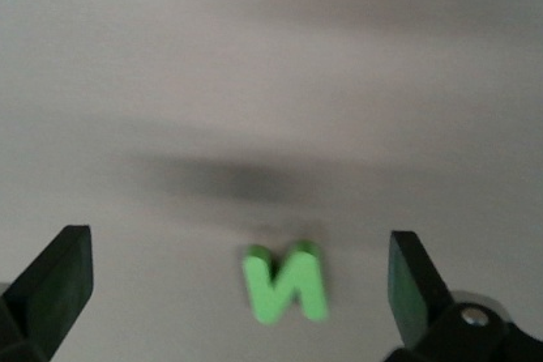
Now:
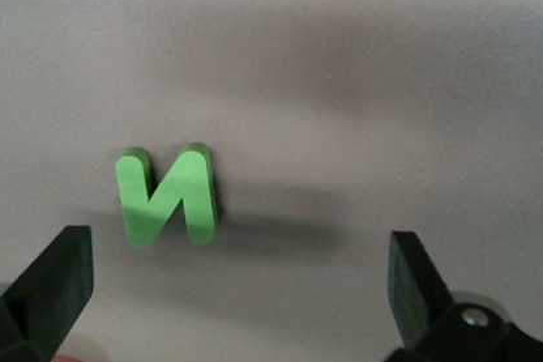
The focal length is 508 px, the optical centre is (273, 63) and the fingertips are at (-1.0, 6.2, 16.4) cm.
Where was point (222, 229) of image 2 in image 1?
[330, 308]
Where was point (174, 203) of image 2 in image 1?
[292, 294]
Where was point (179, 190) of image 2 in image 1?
[296, 283]
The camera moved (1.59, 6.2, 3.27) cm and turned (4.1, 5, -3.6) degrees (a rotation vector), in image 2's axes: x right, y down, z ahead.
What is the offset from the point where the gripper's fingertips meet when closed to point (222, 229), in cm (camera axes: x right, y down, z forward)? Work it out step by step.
In image 1: (330, 308)
Lens distortion: small
With the camera's turn undone = (330, 308) rotated by (-4.1, -5, 3.6) degrees = (270, 355)
Shift in y = 355 - 229 = 126 px
Pixels from centre = 355 - 63 = 292 px
Depth = (focal length * move down - pixels from centre * move ahead) / shift = (508 * 6.2 - 292 * 3.27) / 126 = (3149.6 - 954.84) / 126 = 2194.76 / 126 = 17.4 cm
Right of the camera = (x - centre x) * depth / focal length = (222 - 273) * 17.4 / 508 = -1.7 cm
Down from the camera = (y - centre y) * depth / focal length = (229 - 63) * 17.4 / 508 = 5.7 cm
Offset = (right, down, depth) - fingertips = (-1.7, 5.7, 17.4) - (-1.0, 6.2, 16.4) = (-0.7, -0.5, 1.0) cm
If I closed now, would that point be between the fingertips? maybe
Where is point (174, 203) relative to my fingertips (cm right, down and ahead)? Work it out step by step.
In image 1: (292, 294)
Lens distortion: small
With the camera's turn undone = (292, 294) rotated by (-4.1, -5, 3.6) degrees = (231, 339)
Shift in y = 339 - 203 = 136 px
Pixels from centre = 339 - 63 = 276 px
Depth = (focal length * move down - pixels from centre * move ahead) / shift = (508 * 6.2 - 276 * 3.27) / 136 = (3149.6 - 902.52) / 136 = 2247.08 / 136 = 16.5 cm
Right of the camera = (x - centre x) * depth / focal length = (174 - 273) * 16.5 / 508 = -3.2 cm
Down from the camera = (y - centre y) * depth / focal length = (203 - 63) * 16.5 / 508 = 4.5 cm
Offset = (right, down, depth) - fingertips = (-3.2, 4.5, 16.5) - (-1.0, 6.2, 16.4) = (-2.2, -1.7, 0.1) cm
If I closed now, would that point be between the fingertips? maybe
